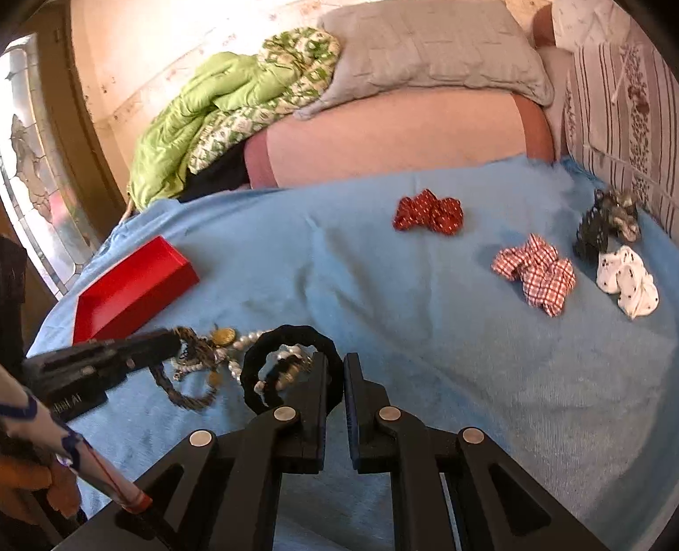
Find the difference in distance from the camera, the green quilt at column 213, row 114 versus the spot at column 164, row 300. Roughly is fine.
roughly 33 cm
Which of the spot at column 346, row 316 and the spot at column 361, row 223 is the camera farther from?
the spot at column 361, row 223
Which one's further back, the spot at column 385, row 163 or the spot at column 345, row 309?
the spot at column 385, row 163
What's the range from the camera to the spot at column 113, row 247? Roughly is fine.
roughly 64 cm
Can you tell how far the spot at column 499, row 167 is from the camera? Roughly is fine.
roughly 47 cm
